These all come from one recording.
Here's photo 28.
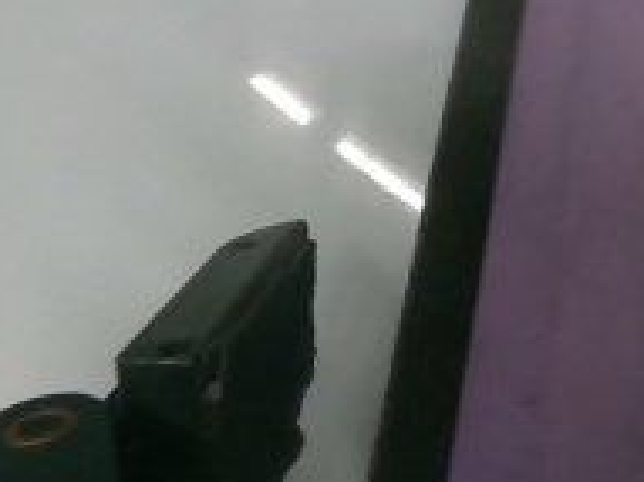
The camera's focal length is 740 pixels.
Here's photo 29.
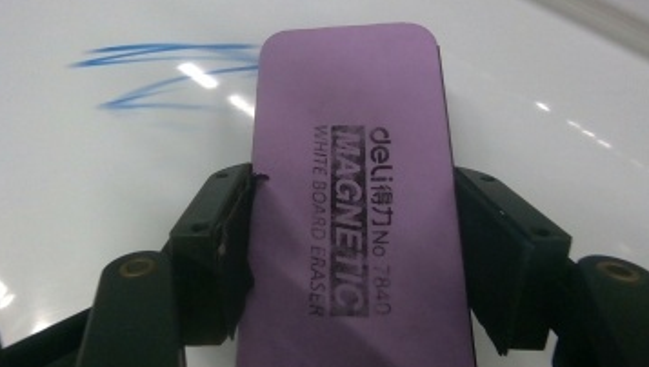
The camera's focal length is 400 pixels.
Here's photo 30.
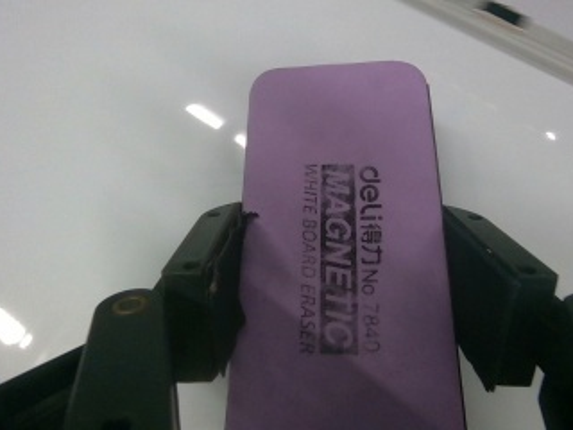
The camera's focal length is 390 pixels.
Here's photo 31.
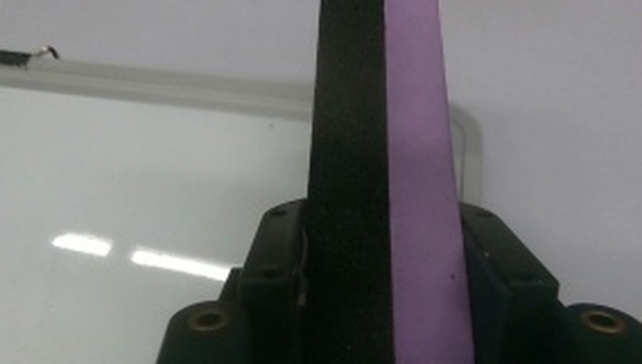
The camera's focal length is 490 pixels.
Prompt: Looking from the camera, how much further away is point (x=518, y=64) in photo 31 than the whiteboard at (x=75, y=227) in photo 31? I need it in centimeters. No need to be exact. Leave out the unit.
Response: 5

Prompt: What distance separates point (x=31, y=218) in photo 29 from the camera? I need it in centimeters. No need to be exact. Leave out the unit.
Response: 12

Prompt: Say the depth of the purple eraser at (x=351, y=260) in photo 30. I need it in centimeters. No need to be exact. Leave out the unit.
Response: 8

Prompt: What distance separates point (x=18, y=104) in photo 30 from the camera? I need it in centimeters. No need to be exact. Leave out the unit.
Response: 15

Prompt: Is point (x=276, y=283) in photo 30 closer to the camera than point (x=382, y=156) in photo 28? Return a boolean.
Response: True

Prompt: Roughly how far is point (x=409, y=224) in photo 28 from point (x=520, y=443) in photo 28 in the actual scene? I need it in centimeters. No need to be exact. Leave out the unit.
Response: 7

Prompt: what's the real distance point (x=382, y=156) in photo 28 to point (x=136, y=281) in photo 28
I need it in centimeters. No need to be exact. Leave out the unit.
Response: 5

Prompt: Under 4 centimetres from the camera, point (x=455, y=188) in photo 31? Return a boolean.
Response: False

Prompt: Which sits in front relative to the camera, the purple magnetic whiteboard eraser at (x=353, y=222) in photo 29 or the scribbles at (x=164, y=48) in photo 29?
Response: purple magnetic whiteboard eraser

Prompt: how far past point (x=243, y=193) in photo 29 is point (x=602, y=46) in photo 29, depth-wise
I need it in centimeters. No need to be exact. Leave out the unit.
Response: 7

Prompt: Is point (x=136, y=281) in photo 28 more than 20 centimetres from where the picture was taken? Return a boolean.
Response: False

